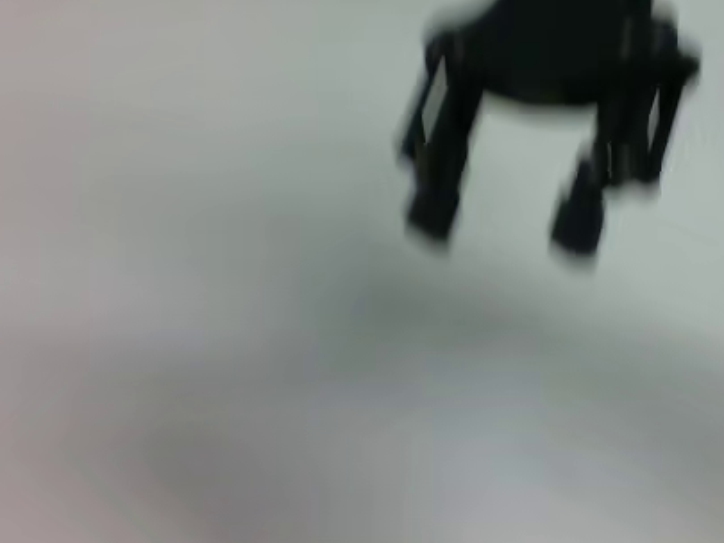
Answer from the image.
The point at (54, 311) is at a depth of 459 mm.
In terms of distance to the camera, between the point at (285, 443) and the point at (208, 15) the larger belongs to the point at (208, 15).
Seen from the camera, the point at (388, 347) lies at a depth of 457 mm.
The photo places the point at (540, 202) at a depth of 535 mm.
